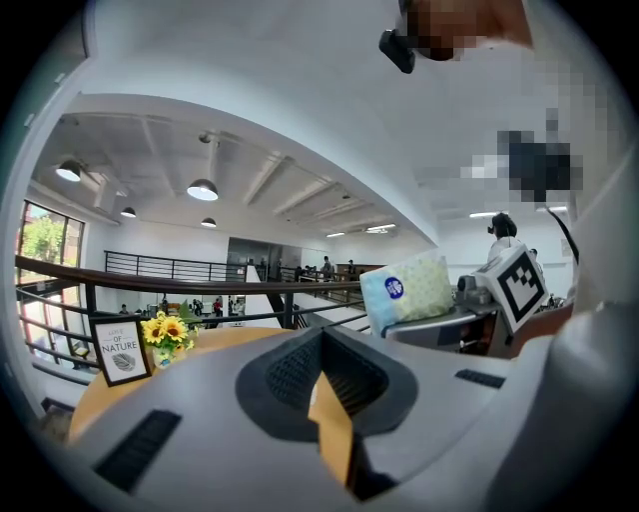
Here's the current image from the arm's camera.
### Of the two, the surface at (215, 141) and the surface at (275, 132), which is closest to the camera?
The surface at (275, 132) is closer.

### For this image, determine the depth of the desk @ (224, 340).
Roughly 0.57 metres from the viewpoint.

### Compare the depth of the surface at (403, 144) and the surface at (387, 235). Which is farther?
Probably the surface at (387, 235).

